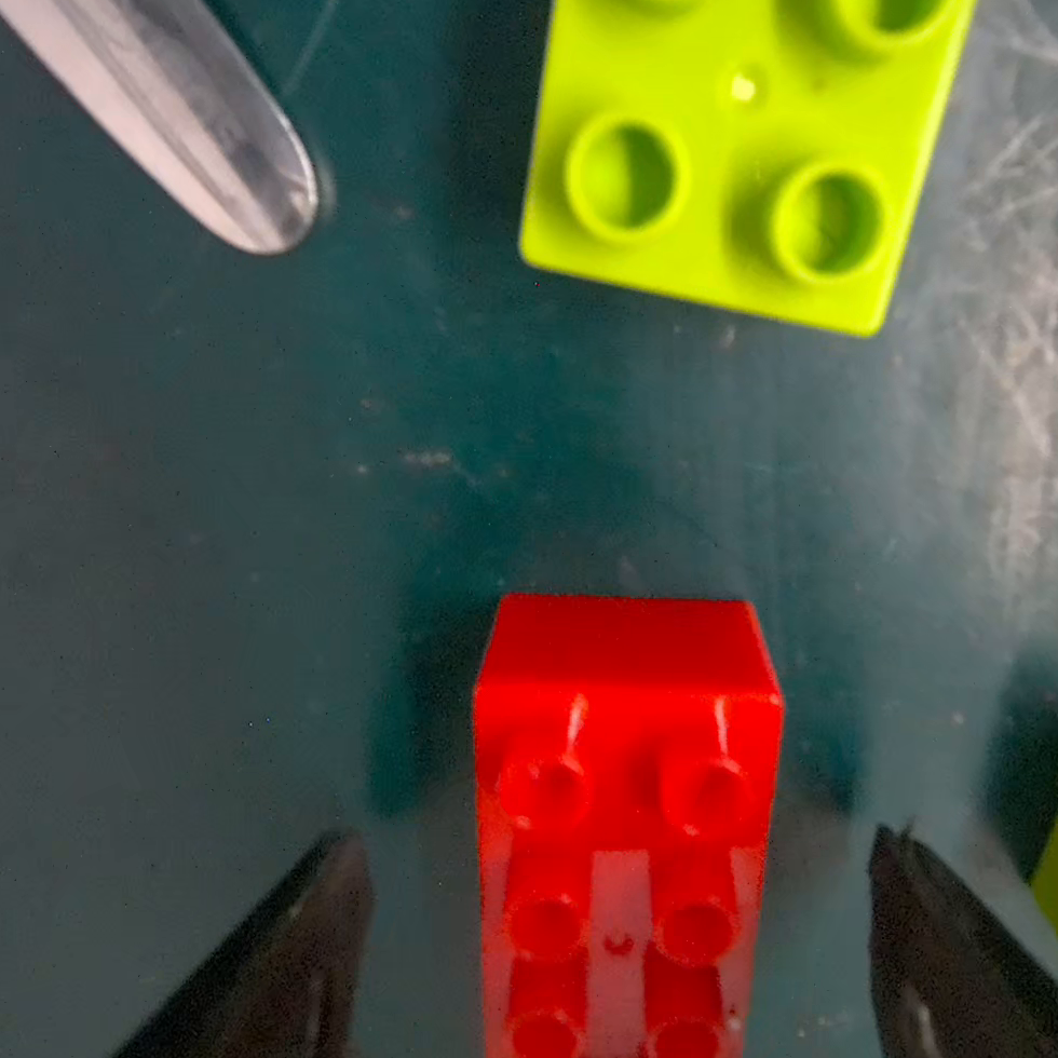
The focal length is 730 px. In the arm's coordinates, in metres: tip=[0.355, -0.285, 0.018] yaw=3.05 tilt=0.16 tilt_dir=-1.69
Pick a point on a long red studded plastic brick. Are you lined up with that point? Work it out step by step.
Long red studded plastic brick: pixel (624, 882)
Going straight down, the gripper lands at: (628, 876)
Gap right in the image ≈ 0.000 m
Gap up in the image ≈ 0.014 m
Image right, in the arm's axes = (cos(yaw), sin(yaw)) = (cos(3.05), sin(3.05)) = (-0.996, 0.091)
Image up, in the arm's axes = (-sin(yaw), cos(yaw)) = (-0.091, -0.996)
Move = gap right × image right + gap up × image up = 0.000 × (-0.996, 0.091) + 0.014 × (-0.091, -0.996) = (-0.001, -0.014) m
New position = tip + move = (0.355, -0.285) + (-0.001, -0.014) = (0.354, -0.299) m
Length of the move = √((-0.001)² + (-0.014)²) = 0.014 m
Lined up (within 0.02 m)? 0.014 < 0.02, so yes
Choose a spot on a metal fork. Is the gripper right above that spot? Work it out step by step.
Metal fork: pixel (97, 29)
Going straight down, the gripper lands at: (628, 876)
Gap right in the image ≈ -0.051 m
Gap up in the image ≈ 0.094 m
Image right, in the arm's axes = (cos(yaw), sin(yaw)) = (cos(3.05), sin(3.05)) = (-0.996, 0.091)
Image up, in the arm's axes = (-sin(yaw), cos(yaw)) = (-0.091, -0.996)
Move = gap right × image right + gap up × image up = -0.051 × (-0.996, 0.091) + 0.094 × (-0.091, -0.996) = (0.042, -0.098) m
New position = tip + move = (0.355, -0.285) + (0.042, -0.098) = (0.397, -0.383) m
Length of the move = √(0.042² + (-0.098)²) = 0.107 m
Lined up (within 0.02 m)? 0.107 ≥ 0.02, so no
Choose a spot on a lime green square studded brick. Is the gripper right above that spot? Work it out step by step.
Lime green square studded brick: pixel (759, 80)
Going straight down, the gripper lands at: (628, 876)
Gap right in the image ≈ 0.012 m
Gap up in the image ≈ 0.087 m
Image right, in the arm's axes = (cos(yaw), sin(yaw)) = (cos(3.05), sin(3.05)) = (-0.996, 0.091)
Image up, in the arm's axes = (-sin(yaw), cos(yaw)) = (-0.091, -0.996)
Move = gap right × image right + gap up × image up = 0.012 × (-0.996, 0.091) + 0.087 × (-0.091, -0.996) = (-0.020, -0.086) m
New position = tip + move = (0.355, -0.285) + (-0.020, -0.086) = (0.335, -0.371) m
Length of the move = √((-0.020)² + (-0.086)²) = 0.088 m
Lined up (within 0.02 m)? 0.088 ≥ 0.02, so no
